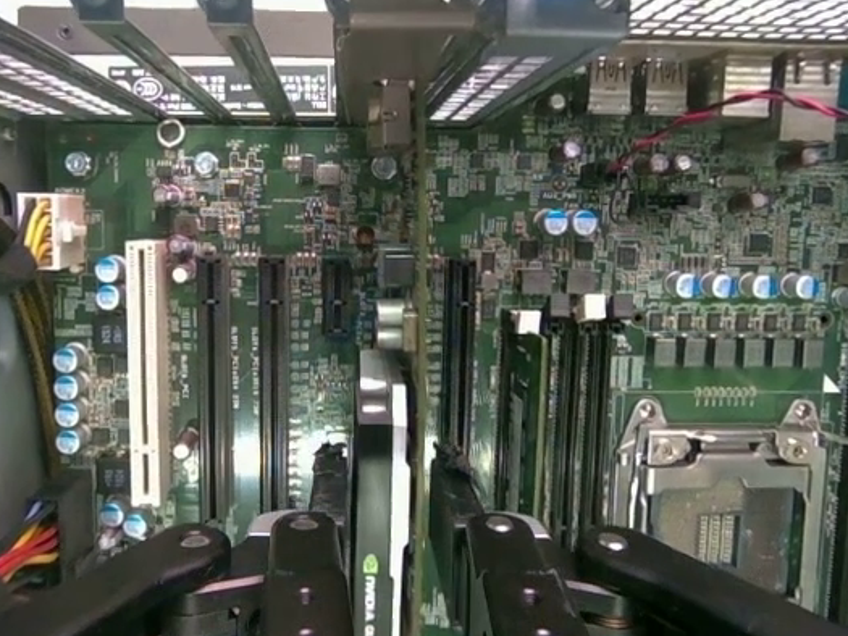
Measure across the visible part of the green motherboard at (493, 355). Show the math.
Physical size ≈ 27.1 cm
Edge pixels: (57, 339), (845, 368)
Size in the image = sqrt((845 - 57)^2 + (368 - 339)^2) = 789 px
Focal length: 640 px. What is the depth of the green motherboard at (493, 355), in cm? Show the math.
Depth = focal length * physical size / size in the image = 640 * 27.1 / 789 = 22.0 cm
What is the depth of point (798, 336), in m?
0.219
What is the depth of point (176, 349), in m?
0.213
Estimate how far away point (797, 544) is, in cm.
22.5
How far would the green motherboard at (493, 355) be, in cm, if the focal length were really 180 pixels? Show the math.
Depth = focal length * physical size / size in the image = 180 * 27.1 / 789 = 6.2 cm
